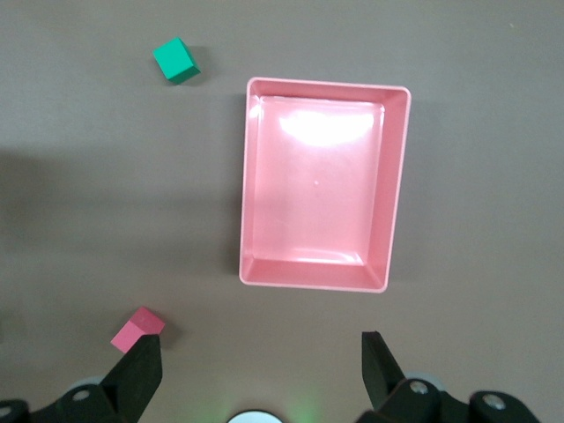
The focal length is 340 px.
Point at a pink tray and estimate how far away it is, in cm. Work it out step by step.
Location: (397, 186)
Opposite edges: (315, 288), (329, 82)
Apparent span = sqrt((329 - 315)^2 + (288 - 82)^2) = 206 px
Actual span ≈ 32.4 cm
Distance = focal length * actual span / apparent span = 340 * 32.4 / 206 = 53.5 cm
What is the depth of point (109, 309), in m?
0.673
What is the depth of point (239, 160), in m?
0.612
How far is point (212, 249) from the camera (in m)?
0.646
